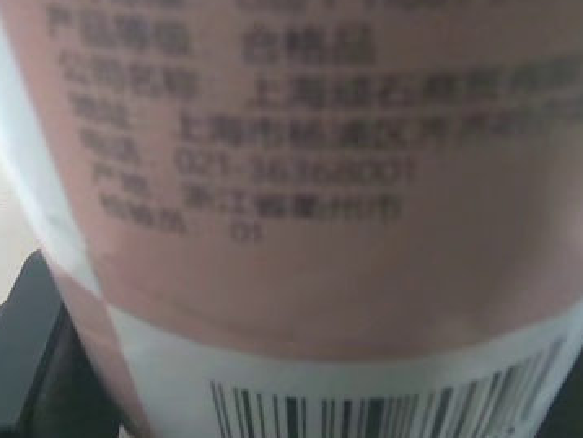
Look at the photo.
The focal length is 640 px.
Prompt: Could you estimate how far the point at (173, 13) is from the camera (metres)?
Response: approximately 0.039 m

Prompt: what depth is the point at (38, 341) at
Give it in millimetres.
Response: approximately 60 mm

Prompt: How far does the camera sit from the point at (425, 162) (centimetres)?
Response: approximately 4.3 cm

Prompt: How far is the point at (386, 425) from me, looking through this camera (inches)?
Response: approximately 2.1 in

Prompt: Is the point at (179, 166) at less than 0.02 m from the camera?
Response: no

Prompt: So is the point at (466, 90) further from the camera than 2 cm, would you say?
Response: yes

